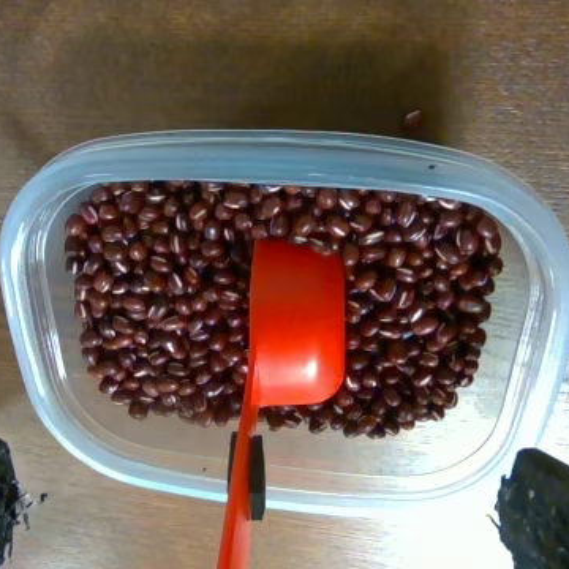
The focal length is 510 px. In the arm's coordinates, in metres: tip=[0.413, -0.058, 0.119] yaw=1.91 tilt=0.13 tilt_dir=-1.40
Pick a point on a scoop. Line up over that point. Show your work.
Scoop: at (296, 282)
Spot straight below the gripper: (294, 321)
Gap right in the picture: about -0.001 m
Gap up in the picture: about 0.009 m
Picture right, in the arm's axes = (cos(yaw), sin(yaw)) = (cos(1.91), sin(1.91)) = (-0.333, 0.943)
Picture up, in the arm's axes = (-sin(yaw), cos(yaw)) = (-0.943, -0.333)
Move = gap right * picture right + gap up * picture up = -0.001 * (-0.333, 0.943) + 0.009 * (-0.943, -0.333) = (-0.008, -0.004) m
New position = tip + move = (0.413, -0.058) + (-0.008, -0.004) = (0.405, -0.062) m
Distance to move = sqrt((-0.008)^2 + (-0.004)^2) = 0.009 m
Already lined up (within 0.02 m)? 0.009 < 0.02, so yes
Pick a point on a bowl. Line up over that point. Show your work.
Bowl: at (353, 489)
Spot straight below the gripper: (294, 321)
Gap right in the picture: about 0.021 m
Gap up in the picture: about -0.060 m
Picture right, in the arm's axes = (cos(yaw), sin(yaw)) = (cos(1.91), sin(1.91)) = (-0.333, 0.943)
Picture up, in the arm's axes = (-sin(yaw), cos(yaw)) = (-0.943, -0.333)
Move = gap right * picture right + gap up * picture up = 0.021 * (-0.333, 0.943) + (-0.060) * (-0.943, -0.333) = (0.050, 0.040) m
New position = tip + move = (0.413, -0.058) + (0.050, 0.040) = (0.463, -0.018) m
Distance to move = sqrt(0.050^2 + 0.040^2) = 0.064 m
Already lined up (within 0.02 m)? 0.064 >= 0.02, so no
